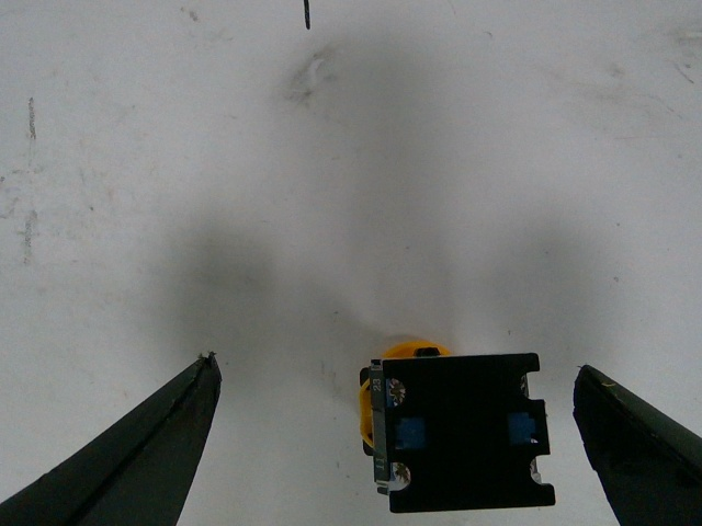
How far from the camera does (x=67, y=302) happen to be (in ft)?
0.559

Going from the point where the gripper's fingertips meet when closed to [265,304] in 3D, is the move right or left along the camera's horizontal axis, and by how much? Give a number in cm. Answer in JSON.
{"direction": "left", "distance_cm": 4.2}

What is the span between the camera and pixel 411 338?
16.7cm

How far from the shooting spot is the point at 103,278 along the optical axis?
0.172m

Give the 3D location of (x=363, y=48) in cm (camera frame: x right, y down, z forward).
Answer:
(0.5, -9.7, 19.2)

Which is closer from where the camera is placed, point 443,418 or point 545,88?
point 443,418

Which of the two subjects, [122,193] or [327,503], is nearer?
[327,503]

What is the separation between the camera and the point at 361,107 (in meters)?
0.186

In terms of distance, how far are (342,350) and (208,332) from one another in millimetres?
52

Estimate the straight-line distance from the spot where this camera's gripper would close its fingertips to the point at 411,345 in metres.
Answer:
0.067

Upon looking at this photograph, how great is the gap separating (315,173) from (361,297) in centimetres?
5.5

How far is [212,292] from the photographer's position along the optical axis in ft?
0.560

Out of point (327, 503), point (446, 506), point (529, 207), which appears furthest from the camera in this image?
point (529, 207)

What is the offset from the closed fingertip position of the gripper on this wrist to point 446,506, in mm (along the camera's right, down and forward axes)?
(10, 25, -17)

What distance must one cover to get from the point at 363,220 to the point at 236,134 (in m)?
0.066

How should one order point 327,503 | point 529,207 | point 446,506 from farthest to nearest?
point 529,207 > point 327,503 > point 446,506

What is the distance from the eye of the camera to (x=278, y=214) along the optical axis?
0.581 feet

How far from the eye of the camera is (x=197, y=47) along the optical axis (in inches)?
7.57

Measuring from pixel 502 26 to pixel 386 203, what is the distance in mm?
100

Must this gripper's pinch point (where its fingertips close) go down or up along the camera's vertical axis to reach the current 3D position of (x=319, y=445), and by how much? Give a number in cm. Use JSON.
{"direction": "down", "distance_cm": 4.3}

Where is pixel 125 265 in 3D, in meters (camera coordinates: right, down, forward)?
(-0.090, -0.001, 0.173)

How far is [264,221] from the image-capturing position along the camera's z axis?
0.579 feet

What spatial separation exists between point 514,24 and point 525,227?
0.312 ft

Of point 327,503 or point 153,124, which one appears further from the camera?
point 153,124

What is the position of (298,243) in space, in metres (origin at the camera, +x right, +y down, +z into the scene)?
(-0.021, -0.010, 0.175)

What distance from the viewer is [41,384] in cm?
16.4

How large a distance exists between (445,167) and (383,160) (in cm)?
2.6
